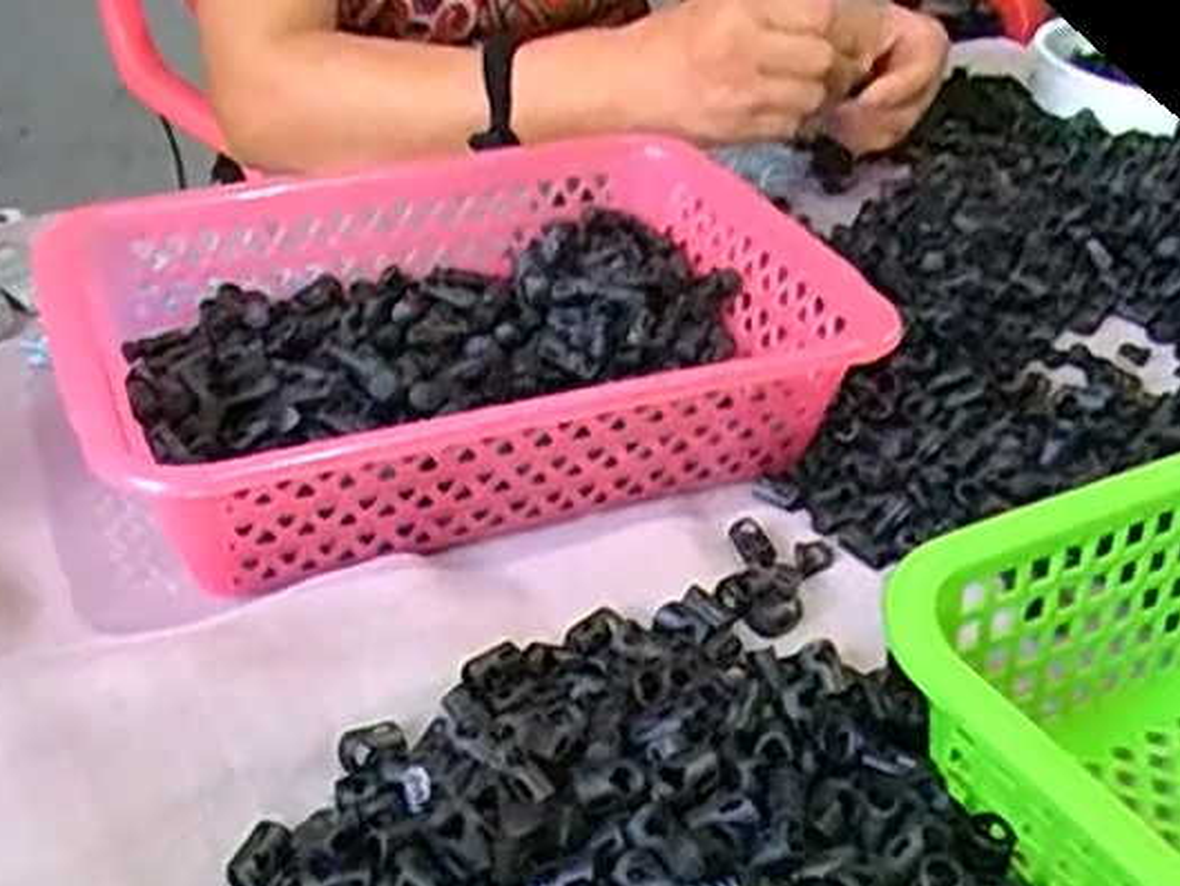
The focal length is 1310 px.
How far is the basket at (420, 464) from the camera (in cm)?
53.5
